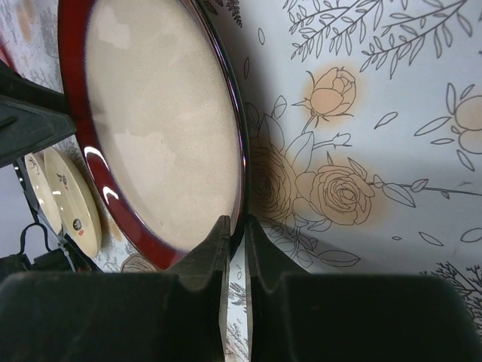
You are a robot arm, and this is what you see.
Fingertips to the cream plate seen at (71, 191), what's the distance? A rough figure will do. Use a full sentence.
The cream plate seen at (71, 191) sits 14 in from the gripper's fingertips.
